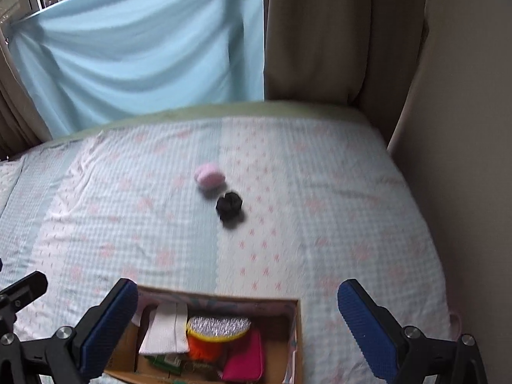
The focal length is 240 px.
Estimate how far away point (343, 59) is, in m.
0.62
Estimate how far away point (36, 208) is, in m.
0.63
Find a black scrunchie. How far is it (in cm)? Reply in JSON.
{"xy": [230, 203], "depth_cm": 53.1}
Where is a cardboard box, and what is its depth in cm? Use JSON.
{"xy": [275, 317], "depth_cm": 41.1}
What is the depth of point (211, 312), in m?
0.41
